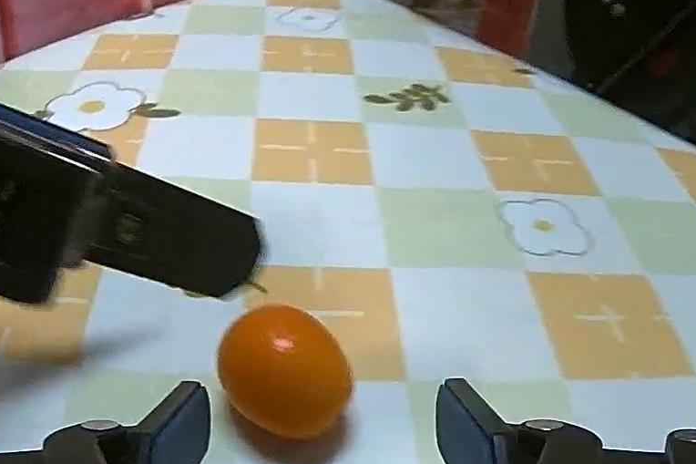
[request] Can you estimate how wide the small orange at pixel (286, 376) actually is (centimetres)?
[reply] 4.0 centimetres.
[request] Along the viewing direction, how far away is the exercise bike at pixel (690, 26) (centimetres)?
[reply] 96.5 centimetres.
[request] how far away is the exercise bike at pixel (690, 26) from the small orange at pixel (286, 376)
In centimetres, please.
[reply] 106.1 centimetres.
